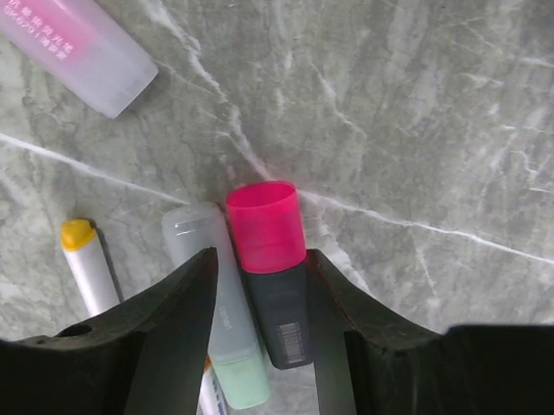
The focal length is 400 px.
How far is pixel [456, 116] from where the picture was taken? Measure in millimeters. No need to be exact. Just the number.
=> 149
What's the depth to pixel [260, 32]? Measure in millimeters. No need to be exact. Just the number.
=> 124
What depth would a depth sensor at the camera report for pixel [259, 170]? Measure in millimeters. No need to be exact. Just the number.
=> 151
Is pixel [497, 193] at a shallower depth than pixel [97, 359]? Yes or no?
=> No.
